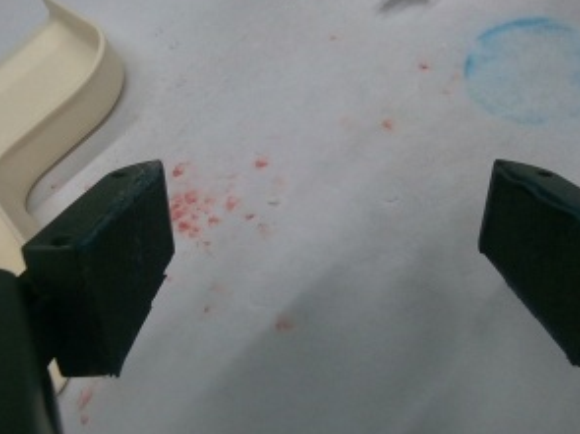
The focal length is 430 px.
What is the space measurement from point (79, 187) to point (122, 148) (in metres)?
0.023

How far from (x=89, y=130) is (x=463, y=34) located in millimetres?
154

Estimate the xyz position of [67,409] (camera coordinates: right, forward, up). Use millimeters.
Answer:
(-64, 126, -56)

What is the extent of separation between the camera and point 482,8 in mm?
159

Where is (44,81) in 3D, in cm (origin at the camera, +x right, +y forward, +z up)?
(-12.0, 21.1, 6.6)

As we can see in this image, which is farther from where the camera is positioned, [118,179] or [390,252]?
[390,252]

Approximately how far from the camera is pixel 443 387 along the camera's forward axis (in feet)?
0.335

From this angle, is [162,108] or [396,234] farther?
[162,108]

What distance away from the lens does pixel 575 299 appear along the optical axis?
72mm

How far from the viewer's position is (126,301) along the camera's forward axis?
8.4 centimetres

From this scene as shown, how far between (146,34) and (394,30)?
122 millimetres

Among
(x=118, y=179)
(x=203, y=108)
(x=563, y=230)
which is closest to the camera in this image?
(x=563, y=230)

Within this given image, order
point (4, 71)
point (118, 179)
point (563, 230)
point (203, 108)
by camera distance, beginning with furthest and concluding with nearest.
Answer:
point (4, 71) → point (203, 108) → point (118, 179) → point (563, 230)

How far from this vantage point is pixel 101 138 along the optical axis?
0.181 metres

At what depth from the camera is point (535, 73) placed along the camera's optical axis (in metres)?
0.138

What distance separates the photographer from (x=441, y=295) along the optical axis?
113 millimetres

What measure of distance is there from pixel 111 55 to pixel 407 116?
0.420ft

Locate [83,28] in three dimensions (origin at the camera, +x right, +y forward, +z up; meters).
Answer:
(-0.098, 0.204, 0.090)

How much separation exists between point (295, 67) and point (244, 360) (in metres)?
0.114

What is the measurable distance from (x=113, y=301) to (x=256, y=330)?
5.2 centimetres

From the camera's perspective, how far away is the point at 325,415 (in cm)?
10.6

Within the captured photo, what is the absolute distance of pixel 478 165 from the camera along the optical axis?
5.04 inches

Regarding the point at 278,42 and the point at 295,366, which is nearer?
the point at 295,366
